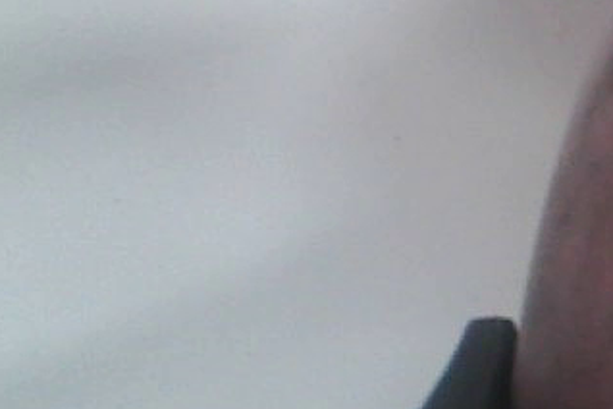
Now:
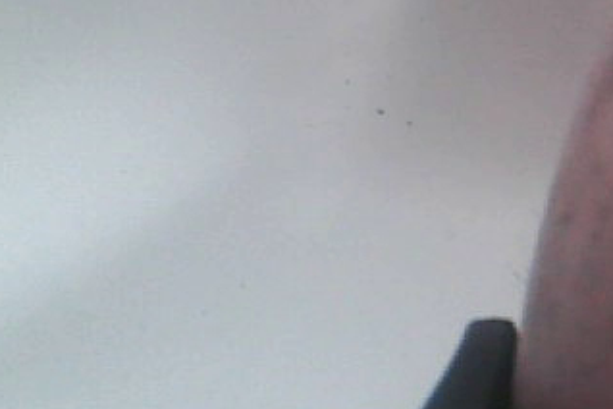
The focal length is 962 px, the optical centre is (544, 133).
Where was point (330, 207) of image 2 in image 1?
[411, 403]
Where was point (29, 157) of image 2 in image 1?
[230, 294]
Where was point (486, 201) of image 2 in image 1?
out of view
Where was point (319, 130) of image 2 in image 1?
[430, 338]
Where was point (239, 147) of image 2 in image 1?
[371, 334]
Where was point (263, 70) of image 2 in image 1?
[414, 279]
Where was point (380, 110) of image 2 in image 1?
hidden
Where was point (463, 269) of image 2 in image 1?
out of view
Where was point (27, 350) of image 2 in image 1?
out of view
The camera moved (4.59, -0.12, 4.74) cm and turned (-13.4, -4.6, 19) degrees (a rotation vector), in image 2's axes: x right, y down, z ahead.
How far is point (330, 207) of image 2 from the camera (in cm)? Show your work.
Same point in image 1: (411, 403)
Lens distortion: small
Without the rotation = (411, 403) rotated by (13.4, 4.6, -19) degrees = (546, 189)
Disparity in x = 546 − 330 = 216 px
Pixels from centre = 546 − 544 = 2 px
Depth = (focal length × move right − pixels from centre × move ahead) ÷ disparity = (962 × 4.59 − 2 × 4.74) ÷ 216 = (4415.58 − 9.48) ÷ 216 = 4406.1 ÷ 216 = 20.4 cm
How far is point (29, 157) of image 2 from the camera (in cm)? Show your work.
Same point in image 1: (230, 294)
Lens distortion: too large to triangulate
Depth ≈ 16.9 cm
